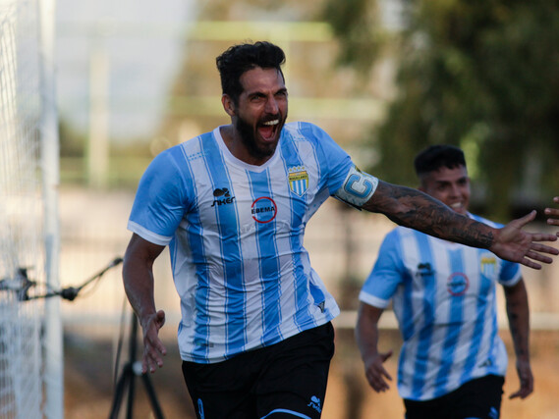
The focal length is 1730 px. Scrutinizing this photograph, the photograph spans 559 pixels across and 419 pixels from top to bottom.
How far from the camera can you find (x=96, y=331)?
3068 centimetres

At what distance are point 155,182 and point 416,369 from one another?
3509 millimetres

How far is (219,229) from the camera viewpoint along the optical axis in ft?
26.6

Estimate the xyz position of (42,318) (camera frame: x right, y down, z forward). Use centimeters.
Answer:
(-175, 81, 1278)

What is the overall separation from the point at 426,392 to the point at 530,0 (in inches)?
556

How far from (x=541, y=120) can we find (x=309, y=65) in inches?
876

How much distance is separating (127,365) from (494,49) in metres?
12.2

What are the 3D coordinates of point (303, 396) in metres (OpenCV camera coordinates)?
(0.11, 0.86, 7.94)

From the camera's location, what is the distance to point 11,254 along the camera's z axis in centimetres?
1050

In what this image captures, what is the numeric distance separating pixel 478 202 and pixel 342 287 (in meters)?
5.24

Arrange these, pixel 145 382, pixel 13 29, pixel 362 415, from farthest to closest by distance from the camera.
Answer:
pixel 362 415 > pixel 145 382 > pixel 13 29

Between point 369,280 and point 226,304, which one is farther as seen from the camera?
point 369,280

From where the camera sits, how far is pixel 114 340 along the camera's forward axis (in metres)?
29.3

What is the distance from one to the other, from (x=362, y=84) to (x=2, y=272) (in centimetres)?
2000

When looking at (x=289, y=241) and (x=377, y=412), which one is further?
(x=377, y=412)

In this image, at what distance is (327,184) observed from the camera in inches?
337

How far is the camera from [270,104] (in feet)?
26.0

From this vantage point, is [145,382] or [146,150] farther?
[146,150]

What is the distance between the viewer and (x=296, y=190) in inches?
325

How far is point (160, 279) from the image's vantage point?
29392 mm

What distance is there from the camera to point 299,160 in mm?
8376

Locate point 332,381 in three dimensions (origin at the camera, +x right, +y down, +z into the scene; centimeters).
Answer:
(79, 258, 2596)

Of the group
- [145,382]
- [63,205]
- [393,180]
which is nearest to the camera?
[145,382]
